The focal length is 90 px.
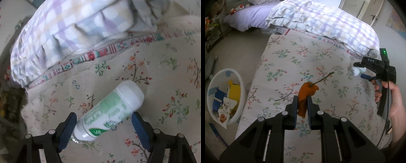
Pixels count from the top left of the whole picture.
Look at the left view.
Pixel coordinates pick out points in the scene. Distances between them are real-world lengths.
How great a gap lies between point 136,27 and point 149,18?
38 mm

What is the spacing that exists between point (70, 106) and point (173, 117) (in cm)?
17.5

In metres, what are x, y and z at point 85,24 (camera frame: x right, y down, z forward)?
(-0.024, -0.089, 0.120)

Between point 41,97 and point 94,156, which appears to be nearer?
point 94,156

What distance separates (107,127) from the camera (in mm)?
97

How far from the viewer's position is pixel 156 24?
0.356 feet

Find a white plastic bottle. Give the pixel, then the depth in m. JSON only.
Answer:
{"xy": [118, 98], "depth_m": 0.098}

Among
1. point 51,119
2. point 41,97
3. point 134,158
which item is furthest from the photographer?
point 41,97

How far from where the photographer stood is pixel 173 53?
11.3cm

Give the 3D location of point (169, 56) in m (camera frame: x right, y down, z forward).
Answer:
(0.113, -0.044, 0.114)

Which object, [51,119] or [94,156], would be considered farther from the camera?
[51,119]

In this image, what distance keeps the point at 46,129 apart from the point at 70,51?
192mm

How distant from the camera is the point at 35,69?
0.754 feet

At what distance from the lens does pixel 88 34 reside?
13.4cm

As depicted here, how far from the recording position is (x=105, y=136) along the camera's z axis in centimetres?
11.9

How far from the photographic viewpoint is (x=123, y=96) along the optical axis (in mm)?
97

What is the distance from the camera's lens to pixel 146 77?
0.397 feet

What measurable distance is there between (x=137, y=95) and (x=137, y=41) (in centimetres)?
11.1
